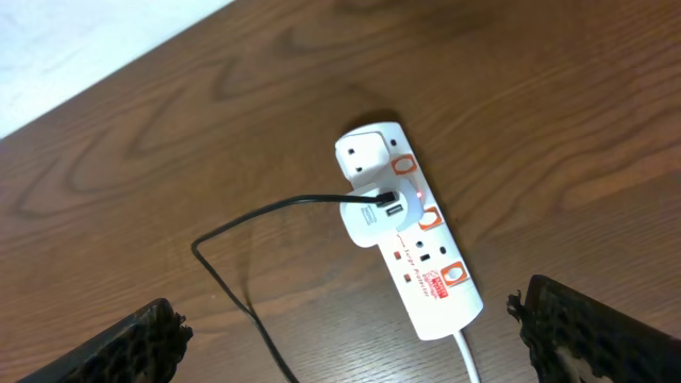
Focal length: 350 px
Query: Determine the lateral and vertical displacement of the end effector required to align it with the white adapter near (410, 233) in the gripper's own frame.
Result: It's 6.6 centimeters right and 9.7 centimeters down in the gripper's frame.
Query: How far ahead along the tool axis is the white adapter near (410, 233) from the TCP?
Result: 20.1 centimeters ahead.
